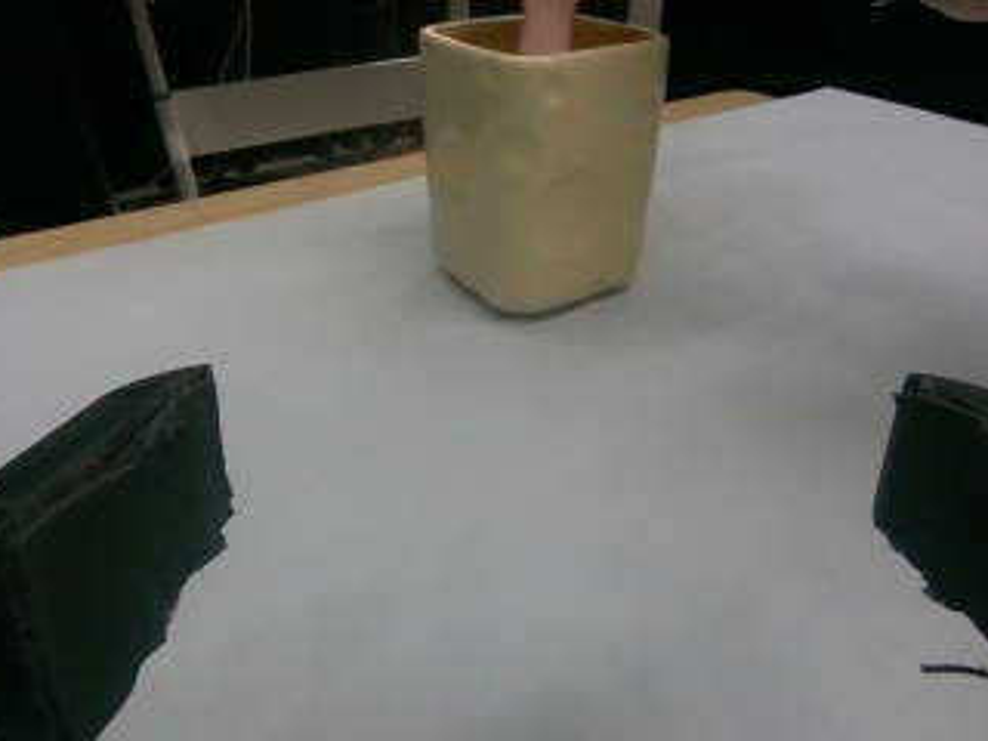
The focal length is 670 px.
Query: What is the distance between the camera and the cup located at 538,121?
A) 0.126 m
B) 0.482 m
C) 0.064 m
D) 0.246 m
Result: D
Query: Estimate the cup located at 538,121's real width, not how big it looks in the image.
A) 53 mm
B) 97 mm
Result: B
